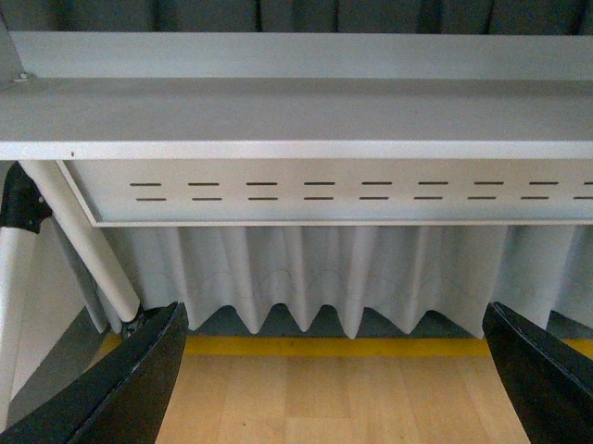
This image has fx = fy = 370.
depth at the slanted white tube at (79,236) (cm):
56
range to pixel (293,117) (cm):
43
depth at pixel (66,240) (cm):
65
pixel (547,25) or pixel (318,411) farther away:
pixel (318,411)
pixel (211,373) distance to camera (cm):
75
